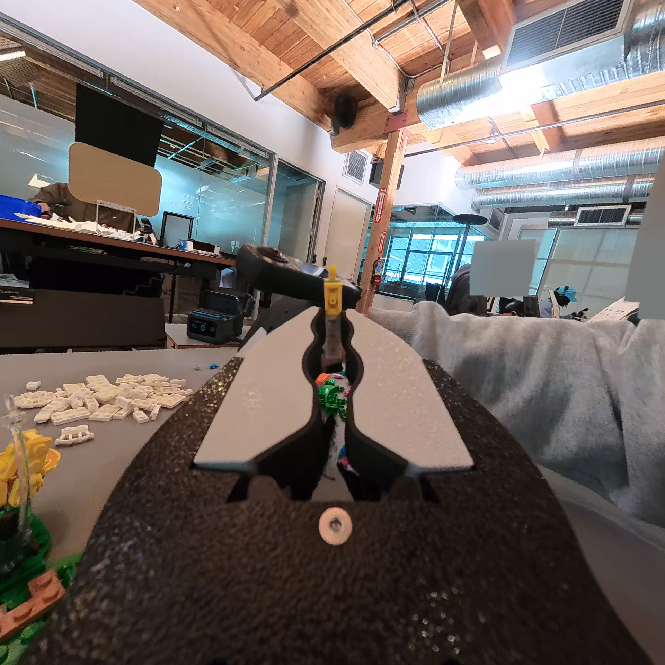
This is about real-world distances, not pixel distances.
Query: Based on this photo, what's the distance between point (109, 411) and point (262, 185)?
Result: 443.8 centimeters
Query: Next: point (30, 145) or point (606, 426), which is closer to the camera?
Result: point (606, 426)
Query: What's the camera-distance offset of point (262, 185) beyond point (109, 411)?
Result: 376.8 centimeters
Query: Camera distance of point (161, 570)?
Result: 4.4 centimeters
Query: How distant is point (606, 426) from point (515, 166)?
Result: 534.3 centimeters
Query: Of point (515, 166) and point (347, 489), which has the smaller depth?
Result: point (347, 489)
